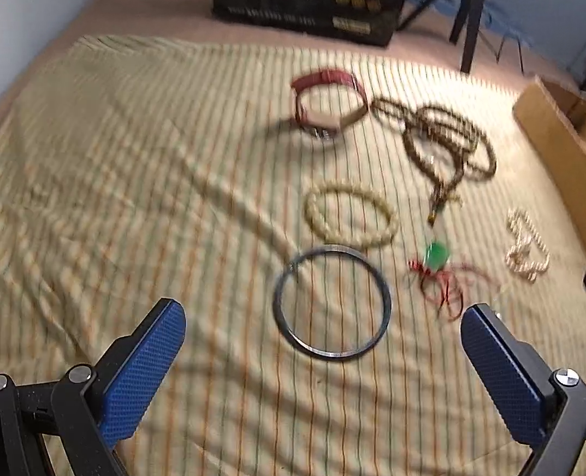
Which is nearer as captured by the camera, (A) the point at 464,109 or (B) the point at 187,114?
(B) the point at 187,114

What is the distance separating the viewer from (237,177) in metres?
0.226

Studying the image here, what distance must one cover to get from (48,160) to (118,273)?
0.118 m

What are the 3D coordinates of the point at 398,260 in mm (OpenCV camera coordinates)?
(69, 16, 215)

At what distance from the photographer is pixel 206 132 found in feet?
0.785

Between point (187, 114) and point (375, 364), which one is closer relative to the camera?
point (375, 364)

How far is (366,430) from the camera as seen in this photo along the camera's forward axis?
16.1 cm

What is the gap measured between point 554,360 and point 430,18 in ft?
1.876

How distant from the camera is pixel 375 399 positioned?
0.557 feet

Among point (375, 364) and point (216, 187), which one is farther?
point (216, 187)

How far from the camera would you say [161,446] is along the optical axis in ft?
0.455

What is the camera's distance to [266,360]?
173 millimetres

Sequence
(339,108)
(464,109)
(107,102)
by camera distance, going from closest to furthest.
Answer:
(107,102) → (339,108) → (464,109)

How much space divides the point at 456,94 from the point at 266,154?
25.5cm

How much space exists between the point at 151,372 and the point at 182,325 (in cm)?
2.6

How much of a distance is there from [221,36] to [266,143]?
0.585 feet

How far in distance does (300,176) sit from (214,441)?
178 millimetres

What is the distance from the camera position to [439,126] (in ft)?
0.965

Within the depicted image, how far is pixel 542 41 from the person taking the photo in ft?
4.438

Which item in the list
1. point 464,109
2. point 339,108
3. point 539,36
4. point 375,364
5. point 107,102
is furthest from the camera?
point 539,36

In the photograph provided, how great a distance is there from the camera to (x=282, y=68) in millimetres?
297

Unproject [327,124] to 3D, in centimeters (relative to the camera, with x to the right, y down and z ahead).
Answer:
(2.8, -9.2, 26.1)

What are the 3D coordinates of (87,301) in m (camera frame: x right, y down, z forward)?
(-0.120, 0.039, 0.167)
